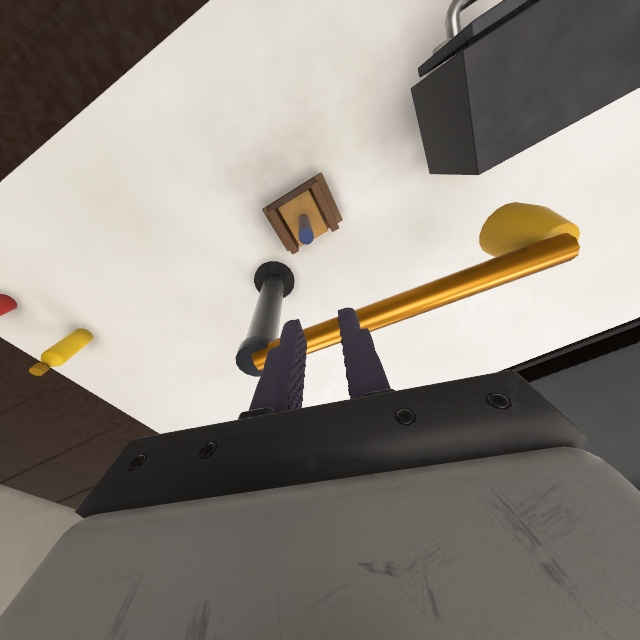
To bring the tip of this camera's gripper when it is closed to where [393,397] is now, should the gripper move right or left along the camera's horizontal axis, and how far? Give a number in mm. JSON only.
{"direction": "right", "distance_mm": 18}

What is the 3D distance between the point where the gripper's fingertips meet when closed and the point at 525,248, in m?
0.30

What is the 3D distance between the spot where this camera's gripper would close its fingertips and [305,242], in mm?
215

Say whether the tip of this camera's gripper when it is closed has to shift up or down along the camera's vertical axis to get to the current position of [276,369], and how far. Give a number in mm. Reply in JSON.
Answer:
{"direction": "down", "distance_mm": 17}

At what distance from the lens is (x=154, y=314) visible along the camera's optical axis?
61.6 centimetres

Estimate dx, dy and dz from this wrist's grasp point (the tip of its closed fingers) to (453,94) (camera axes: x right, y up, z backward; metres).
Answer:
(0.164, 0.283, -0.140)

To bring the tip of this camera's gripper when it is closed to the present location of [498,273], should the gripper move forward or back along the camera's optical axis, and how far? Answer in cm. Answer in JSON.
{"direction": "forward", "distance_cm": 13.2}

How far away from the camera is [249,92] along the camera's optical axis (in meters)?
0.41

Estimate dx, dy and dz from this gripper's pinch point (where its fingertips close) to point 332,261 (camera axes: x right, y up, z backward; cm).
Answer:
(2.9, 14.8, -42.7)

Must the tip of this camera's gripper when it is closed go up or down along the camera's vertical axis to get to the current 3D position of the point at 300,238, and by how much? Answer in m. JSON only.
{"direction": "up", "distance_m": 0.119}

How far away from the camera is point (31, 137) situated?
99.8cm

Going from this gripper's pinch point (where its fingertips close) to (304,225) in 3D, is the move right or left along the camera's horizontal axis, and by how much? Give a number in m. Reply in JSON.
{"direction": "left", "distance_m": 0.024}

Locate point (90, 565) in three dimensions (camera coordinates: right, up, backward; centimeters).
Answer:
(-4.3, -4.6, -4.4)

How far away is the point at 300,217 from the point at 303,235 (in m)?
0.11

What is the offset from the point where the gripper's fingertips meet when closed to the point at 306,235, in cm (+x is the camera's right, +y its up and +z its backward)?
(-2.0, 12.2, -17.7)

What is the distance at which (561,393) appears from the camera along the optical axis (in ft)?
5.66

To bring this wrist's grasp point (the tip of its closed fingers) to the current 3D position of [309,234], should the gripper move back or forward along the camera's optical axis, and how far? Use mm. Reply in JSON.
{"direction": "forward", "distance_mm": 176}

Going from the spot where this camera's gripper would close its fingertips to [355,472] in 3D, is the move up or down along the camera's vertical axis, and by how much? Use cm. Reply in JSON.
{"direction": "down", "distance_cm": 2.6}

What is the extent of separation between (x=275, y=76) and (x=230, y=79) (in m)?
0.08
